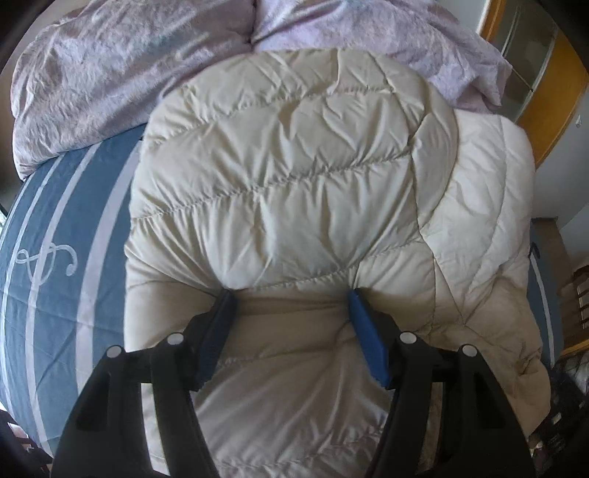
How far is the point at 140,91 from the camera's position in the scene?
0.783 ft

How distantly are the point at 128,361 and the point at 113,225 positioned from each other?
20.2 centimetres

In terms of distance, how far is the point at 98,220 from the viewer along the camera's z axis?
0.196m

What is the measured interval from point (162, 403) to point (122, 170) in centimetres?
31.2

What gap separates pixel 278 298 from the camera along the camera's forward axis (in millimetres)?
114

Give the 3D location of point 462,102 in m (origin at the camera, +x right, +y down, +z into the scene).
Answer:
(0.305, -0.248, 0.265)

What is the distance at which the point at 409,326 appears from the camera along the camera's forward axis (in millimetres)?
109

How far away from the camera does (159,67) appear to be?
0.230 metres

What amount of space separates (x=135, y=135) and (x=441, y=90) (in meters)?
0.508

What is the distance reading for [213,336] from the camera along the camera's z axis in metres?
0.080

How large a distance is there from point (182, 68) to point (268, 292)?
0.350m

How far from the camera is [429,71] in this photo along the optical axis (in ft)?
0.768

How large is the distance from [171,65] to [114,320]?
353 millimetres

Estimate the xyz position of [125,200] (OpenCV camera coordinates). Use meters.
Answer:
(-0.198, -0.047, 0.213)

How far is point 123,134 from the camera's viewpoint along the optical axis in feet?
0.922

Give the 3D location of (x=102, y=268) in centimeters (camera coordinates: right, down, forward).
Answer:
(-19.3, 2.8, 16.9)

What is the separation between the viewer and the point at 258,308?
11.3 cm
